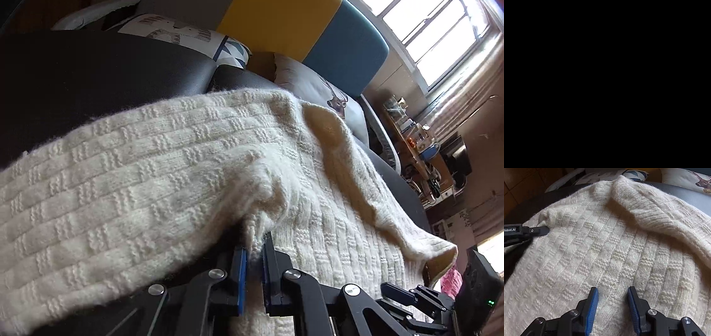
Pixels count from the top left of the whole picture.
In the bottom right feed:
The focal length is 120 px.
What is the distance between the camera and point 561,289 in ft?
0.43

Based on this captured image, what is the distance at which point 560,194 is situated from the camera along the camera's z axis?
1.313 feet

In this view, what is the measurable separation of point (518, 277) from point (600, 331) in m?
0.18

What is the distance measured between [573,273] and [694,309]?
14.4 cm

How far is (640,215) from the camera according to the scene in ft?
0.52

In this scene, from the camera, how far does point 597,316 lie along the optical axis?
104 mm

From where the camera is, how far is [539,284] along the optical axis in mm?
145

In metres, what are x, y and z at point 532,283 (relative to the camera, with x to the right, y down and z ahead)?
(-0.117, 0.046, 0.150)

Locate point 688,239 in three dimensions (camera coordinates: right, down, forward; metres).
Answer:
(0.099, -0.017, 0.119)

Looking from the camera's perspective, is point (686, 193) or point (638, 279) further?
point (686, 193)

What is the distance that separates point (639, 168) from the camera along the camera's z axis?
0.66 meters

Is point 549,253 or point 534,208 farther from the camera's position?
point 534,208

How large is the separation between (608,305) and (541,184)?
57.01 inches

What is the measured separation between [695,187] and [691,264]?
0.57 m

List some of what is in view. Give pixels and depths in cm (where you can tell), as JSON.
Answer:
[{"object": "cream knitted sweater", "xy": [615, 255], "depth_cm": 14.3}, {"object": "cushion", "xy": [701, 182]}]

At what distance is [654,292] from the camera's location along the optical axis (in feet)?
0.35

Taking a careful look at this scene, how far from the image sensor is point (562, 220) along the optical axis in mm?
214

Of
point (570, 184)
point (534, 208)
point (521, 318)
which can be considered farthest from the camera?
point (570, 184)
